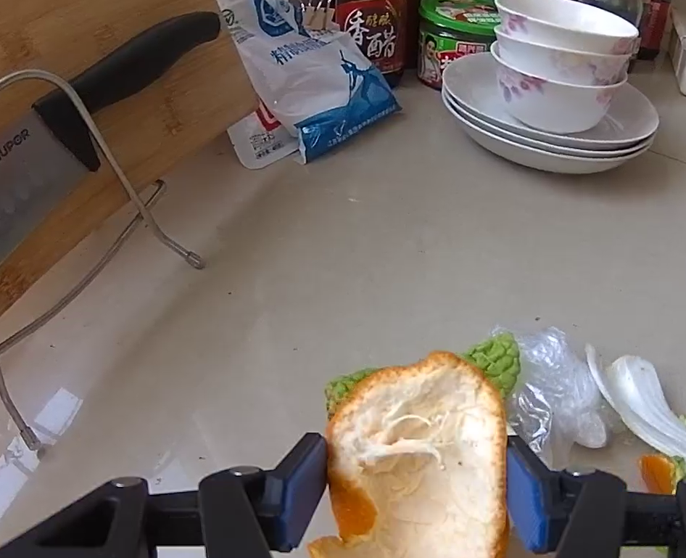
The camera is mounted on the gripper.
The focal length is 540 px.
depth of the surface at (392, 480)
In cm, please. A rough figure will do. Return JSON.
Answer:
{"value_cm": 14}
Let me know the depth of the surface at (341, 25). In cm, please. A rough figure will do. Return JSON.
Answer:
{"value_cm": 46}
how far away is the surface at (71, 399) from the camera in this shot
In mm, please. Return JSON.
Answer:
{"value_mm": 249}
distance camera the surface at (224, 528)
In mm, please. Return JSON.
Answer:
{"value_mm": 79}
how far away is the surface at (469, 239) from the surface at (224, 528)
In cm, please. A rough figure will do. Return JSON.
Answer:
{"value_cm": 28}
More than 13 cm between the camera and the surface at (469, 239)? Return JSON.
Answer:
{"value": true}
